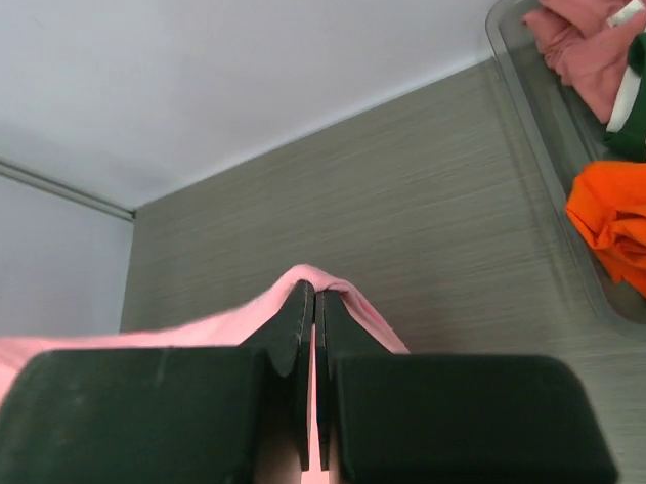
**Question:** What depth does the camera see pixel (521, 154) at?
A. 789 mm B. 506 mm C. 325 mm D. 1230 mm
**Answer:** B

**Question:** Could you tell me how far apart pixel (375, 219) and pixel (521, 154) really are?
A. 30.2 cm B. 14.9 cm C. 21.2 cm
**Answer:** C

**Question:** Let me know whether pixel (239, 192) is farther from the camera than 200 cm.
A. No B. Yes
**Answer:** A

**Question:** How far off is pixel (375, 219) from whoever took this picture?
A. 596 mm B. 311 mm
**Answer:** A

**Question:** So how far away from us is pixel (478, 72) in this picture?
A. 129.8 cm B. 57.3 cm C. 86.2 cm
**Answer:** B

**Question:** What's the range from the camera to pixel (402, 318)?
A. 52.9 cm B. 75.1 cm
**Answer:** A

